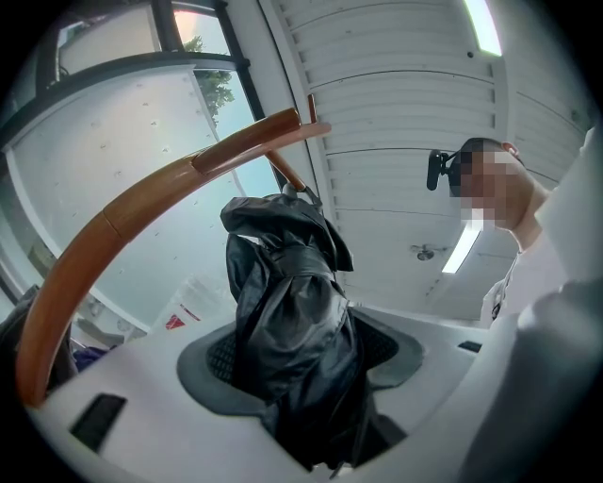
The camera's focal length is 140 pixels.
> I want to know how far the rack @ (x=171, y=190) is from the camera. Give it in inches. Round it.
3 inches
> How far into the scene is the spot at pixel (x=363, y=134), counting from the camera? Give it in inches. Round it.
44 inches
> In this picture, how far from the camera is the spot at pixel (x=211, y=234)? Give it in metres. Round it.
0.90 metres
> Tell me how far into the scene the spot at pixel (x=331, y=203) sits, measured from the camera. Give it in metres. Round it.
1.65 metres
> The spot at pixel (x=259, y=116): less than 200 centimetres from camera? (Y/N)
Y
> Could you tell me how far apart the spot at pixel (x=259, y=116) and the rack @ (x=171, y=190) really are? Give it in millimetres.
1500 millimetres
